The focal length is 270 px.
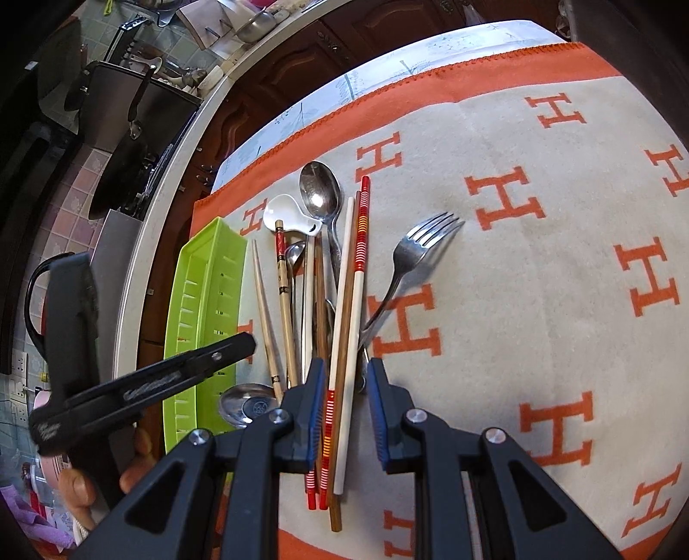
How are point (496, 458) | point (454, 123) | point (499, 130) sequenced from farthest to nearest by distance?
point (454, 123) > point (499, 130) > point (496, 458)

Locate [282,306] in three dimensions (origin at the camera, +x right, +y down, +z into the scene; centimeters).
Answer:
(-5.1, 0.9, 20.8)

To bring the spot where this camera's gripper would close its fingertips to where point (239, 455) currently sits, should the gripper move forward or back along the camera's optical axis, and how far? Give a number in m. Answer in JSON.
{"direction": "back", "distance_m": 0.071}

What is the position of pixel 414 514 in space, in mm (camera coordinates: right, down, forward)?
(42, 135, 118)

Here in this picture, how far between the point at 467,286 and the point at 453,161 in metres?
0.096

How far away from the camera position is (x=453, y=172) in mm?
164

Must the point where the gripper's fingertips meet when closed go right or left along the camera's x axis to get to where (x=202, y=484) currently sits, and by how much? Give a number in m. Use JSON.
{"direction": "left", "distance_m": 0.039}

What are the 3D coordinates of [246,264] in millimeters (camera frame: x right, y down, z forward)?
(-111, -35, 278)

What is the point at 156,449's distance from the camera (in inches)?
12.48

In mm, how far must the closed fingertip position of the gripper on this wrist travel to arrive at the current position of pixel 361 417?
51

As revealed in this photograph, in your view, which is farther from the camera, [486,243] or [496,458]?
[486,243]

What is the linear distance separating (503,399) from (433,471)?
9.1 centimetres

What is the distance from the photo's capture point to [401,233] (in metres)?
0.177

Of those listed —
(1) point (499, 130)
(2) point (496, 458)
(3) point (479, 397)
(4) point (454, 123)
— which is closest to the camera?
(2) point (496, 458)

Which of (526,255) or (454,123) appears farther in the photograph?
(454,123)

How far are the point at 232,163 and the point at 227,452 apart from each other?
50.9 centimetres

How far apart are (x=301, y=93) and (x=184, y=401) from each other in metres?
0.909

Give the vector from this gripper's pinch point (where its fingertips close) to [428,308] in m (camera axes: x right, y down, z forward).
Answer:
(0.048, -0.029, 0.024)

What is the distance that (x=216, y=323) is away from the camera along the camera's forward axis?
9.28 inches

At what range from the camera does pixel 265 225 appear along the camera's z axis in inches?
10.92

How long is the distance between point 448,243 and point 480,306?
0.045m

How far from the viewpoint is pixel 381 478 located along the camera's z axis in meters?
0.138

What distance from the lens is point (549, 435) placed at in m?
0.093

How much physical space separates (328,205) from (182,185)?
44.5cm

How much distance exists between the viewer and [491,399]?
11.9 cm

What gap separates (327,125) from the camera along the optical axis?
26.9cm

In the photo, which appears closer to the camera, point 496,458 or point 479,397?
point 496,458
